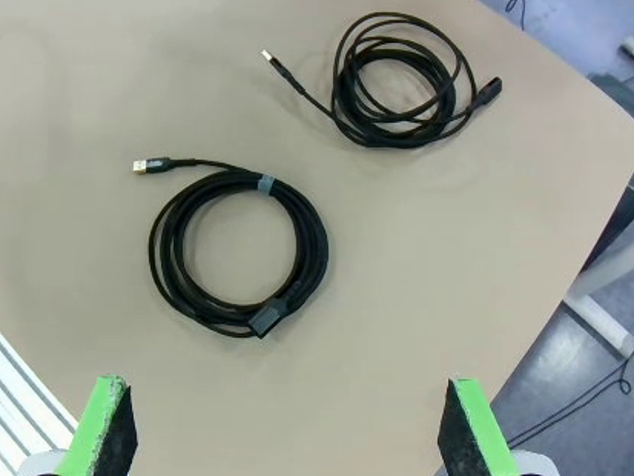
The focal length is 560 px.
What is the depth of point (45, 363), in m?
0.45
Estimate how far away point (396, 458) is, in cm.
41.8
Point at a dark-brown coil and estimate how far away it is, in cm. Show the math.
Position in the image: (165, 260)
Endpoints: (149, 246), (327, 252)
Span in pixels = sqrt((327 - 149)^2 + (252 - 246)^2) = 178 px
Physical span ≈ 15.5 cm
Depth = focal length * physical span / span in pixels = 560 * 15.5 / 178 = 48.8 cm
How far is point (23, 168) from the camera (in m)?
0.51
